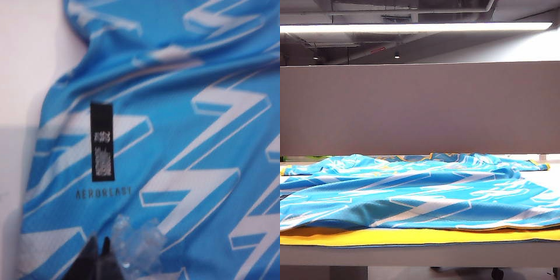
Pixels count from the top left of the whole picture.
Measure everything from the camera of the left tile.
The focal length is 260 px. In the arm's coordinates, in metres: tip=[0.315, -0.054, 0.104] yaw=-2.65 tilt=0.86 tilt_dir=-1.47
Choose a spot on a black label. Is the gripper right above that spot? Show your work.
Black label: pixel (102, 146)
Going straight down, the gripper lands at: (63, 234)
Gap right in the picture ≈ 0.021 m
Gap up in the picture ≈ 0.054 m
Picture right, in the arm's axes = (cos(yaw), sin(yaw)) = (cos(-2.65), sin(-2.65)) = (-0.882, -0.472)
Picture up, in the arm's axes = (-sin(yaw), cos(yaw)) = (0.472, -0.882)
Move = gap right × picture right + gap up × picture up = 0.021 × (-0.882, -0.472) + 0.054 × (0.472, -0.882) = (0.007, -0.058) m
New position = tip + move = (0.315, -0.054) + (0.007, -0.058) = (0.322, -0.112) m
Length of the move = √(0.007² + (-0.058)²) = 0.058 m
Lined up (within 0.02 m)? 0.058 ≥ 0.02, so no
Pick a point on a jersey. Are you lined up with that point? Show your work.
Jersey: pixel (197, 116)
Going straight down, the gripper lands at: (63, 234)
Gap right in the picture ≈ 0.102 m
Gap up in the picture ≈ 0.091 m
Picture right, in the arm's axes = (cos(yaw), sin(yaw)) = (cos(-2.65), sin(-2.65)) = (-0.882, -0.472)
Picture up, in the arm's axes = (-sin(yaw), cos(yaw)) = (0.472, -0.882)
Move = gap right × picture right + gap up × picture up = 0.102 × (-0.882, -0.472) + 0.091 × (0.472, -0.882) = (-0.047, -0.128) m
New position = tip + move = (0.315, -0.054) + (-0.047, -0.128) = (0.268, -0.182) m
Length of the move = √((-0.047)² + (-0.128)²) = 0.136 m
Lined up (within 0.02 m)? 0.136 ≥ 0.02, so no
